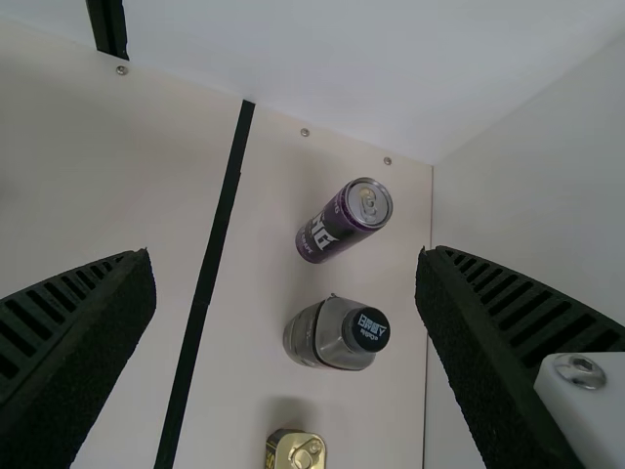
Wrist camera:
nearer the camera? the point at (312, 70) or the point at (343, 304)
the point at (343, 304)
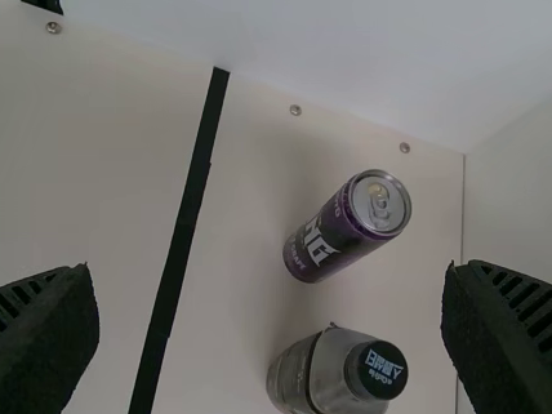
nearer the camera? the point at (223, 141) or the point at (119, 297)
the point at (119, 297)
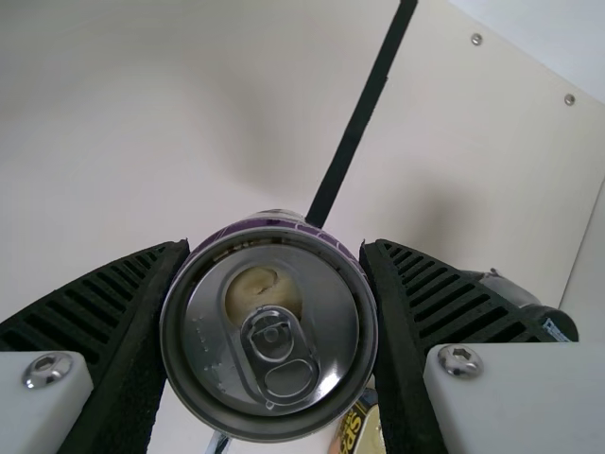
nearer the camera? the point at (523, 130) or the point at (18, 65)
the point at (18, 65)
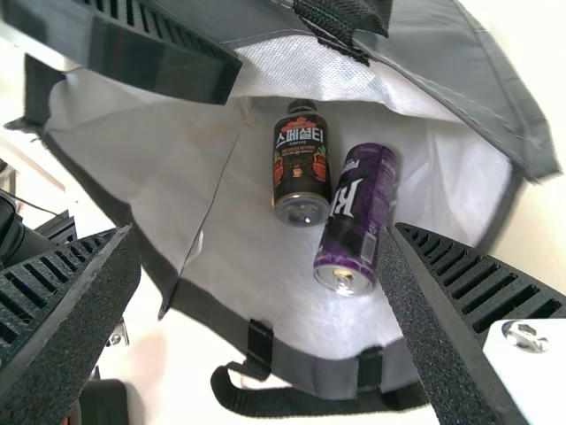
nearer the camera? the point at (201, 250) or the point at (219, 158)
the point at (201, 250)
